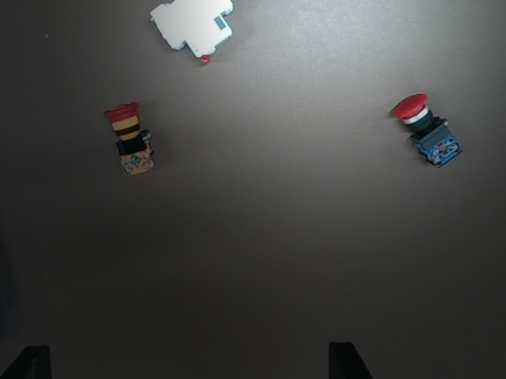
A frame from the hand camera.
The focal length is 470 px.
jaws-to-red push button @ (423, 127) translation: right by 9.2 in / up by 3.0 in / forward by 13.9 in
